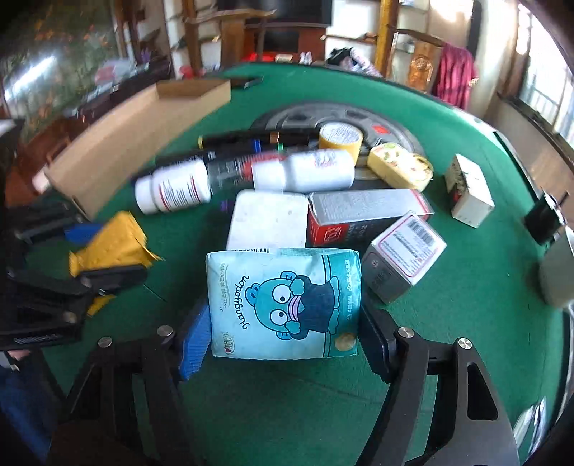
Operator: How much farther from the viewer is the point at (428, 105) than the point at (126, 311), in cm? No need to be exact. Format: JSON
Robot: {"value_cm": 25}
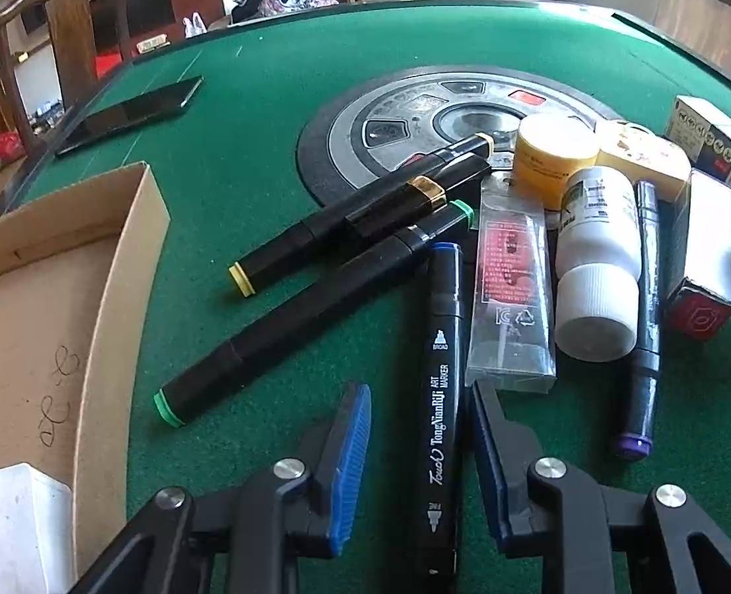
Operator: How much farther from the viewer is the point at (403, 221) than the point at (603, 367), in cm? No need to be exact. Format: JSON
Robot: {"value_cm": 4}
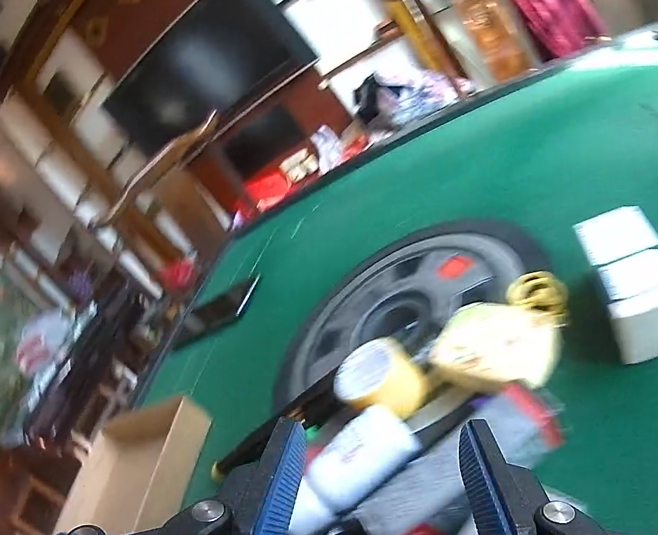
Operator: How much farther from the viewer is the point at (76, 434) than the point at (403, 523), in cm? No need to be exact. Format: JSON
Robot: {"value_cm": 149}
